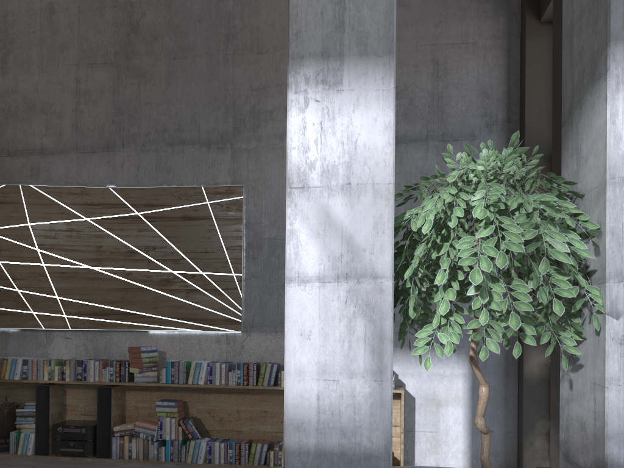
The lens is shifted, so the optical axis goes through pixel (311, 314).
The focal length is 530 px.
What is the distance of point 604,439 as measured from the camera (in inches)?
73.9

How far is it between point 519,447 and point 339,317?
3.84 meters

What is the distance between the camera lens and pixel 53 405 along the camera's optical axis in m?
5.60

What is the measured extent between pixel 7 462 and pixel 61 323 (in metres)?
1.48

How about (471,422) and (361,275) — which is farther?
(471,422)

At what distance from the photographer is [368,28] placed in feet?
6.53

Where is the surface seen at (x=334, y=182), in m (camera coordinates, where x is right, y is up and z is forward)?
(0.09, 0.49, 2.00)

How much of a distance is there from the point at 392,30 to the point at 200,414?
14.5ft

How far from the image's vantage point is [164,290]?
5586 millimetres

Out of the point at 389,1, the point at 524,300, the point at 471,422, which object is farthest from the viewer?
the point at 471,422

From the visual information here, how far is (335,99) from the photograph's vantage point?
2.01 m

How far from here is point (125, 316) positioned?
221 inches

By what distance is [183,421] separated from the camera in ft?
17.4

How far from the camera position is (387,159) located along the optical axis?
6.49ft

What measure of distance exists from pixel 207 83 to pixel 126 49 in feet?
3.25

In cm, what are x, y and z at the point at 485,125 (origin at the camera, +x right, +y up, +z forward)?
(170, 185, 523)

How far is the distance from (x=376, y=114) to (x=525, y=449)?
4012mm

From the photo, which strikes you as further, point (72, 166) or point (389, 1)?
point (72, 166)

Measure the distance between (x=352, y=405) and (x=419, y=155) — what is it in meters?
3.95

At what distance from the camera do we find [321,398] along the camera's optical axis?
200 centimetres

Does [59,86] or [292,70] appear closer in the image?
[292,70]

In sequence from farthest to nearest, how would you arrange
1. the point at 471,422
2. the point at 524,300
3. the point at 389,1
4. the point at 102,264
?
the point at 102,264, the point at 471,422, the point at 389,1, the point at 524,300

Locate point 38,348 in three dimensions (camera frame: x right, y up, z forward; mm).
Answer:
(-2983, -375, 5833)
